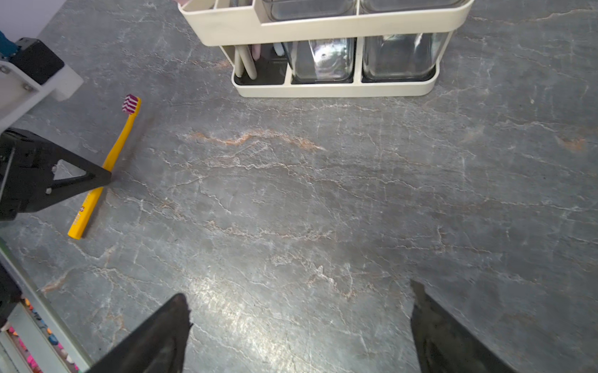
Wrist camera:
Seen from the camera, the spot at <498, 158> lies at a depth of 22.2 centimetres.
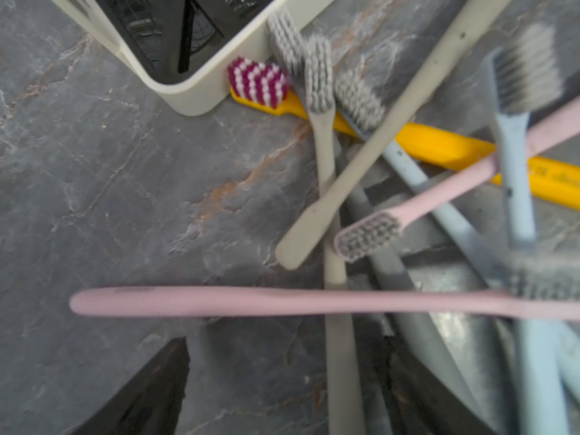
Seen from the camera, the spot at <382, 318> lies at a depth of 9.9 centimetres.
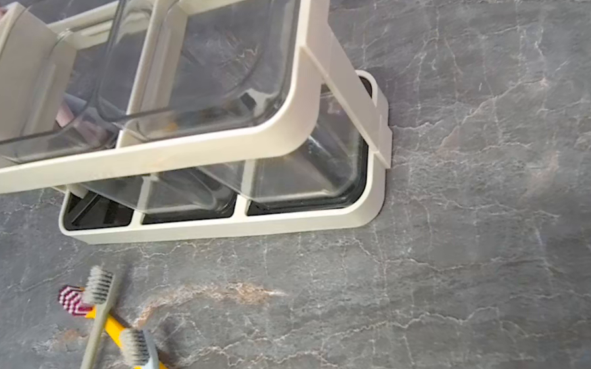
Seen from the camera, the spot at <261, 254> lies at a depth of 25.9 centimetres.
